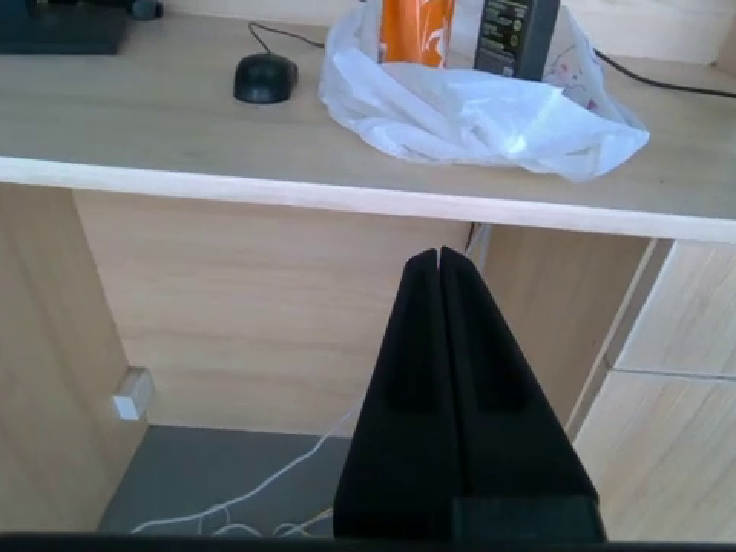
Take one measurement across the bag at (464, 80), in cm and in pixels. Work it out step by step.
Physical span ≈ 23.5 cm
Endpoints: (323, 64), (611, 98)
Span in pixels = √((611 − 323)² + (98 − 64)²) = 290 px
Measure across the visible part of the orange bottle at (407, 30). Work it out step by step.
Physical span ≈ 5.6 cm
Endpoints: (380, 28), (449, 34)
Span in pixels = √((449 − 380)² + (34 − 28)²) = 69 px
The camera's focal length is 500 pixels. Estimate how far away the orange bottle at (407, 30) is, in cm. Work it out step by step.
Depth = focal length × physical span / span in pixels = 500 × 5.6 / 69 = 40.6 cm
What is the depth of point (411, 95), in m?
0.34
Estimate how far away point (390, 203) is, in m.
0.33
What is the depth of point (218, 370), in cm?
106.3
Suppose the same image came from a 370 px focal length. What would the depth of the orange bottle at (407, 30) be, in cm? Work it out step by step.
Depth = focal length × physical span / span in pixels = 370 × 5.6 / 69 = 30.0 cm
